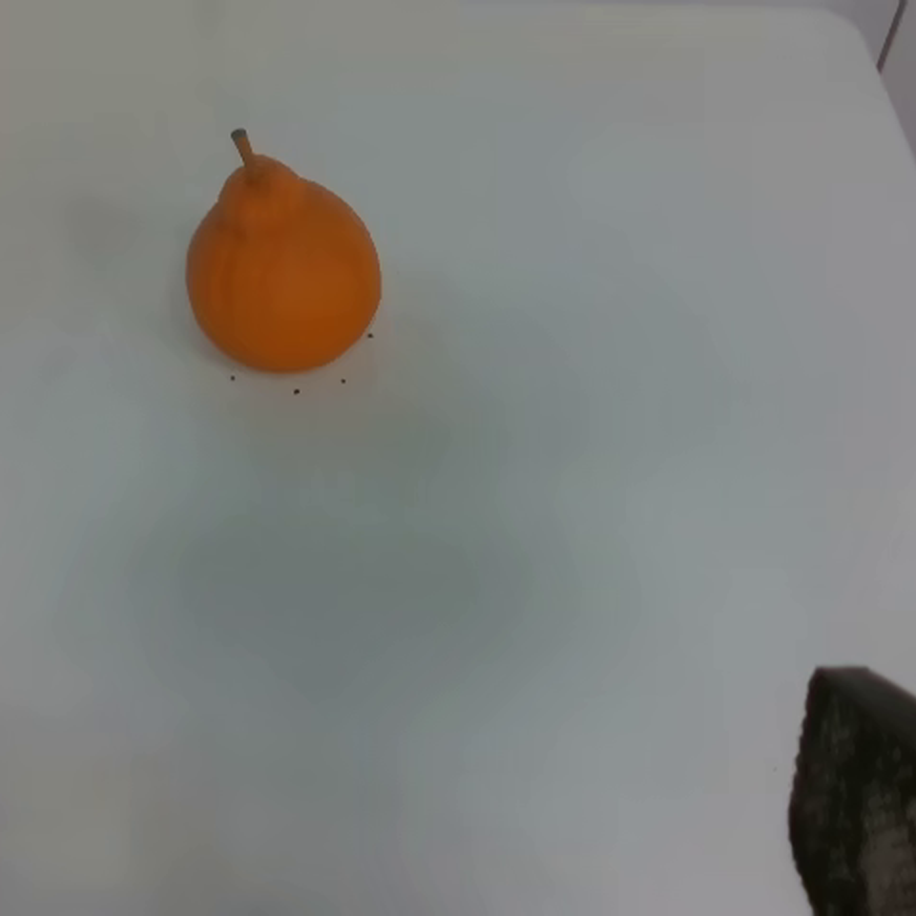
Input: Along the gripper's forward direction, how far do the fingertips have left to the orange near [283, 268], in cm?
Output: 35cm from the fingertips.
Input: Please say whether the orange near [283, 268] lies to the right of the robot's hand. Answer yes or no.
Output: No
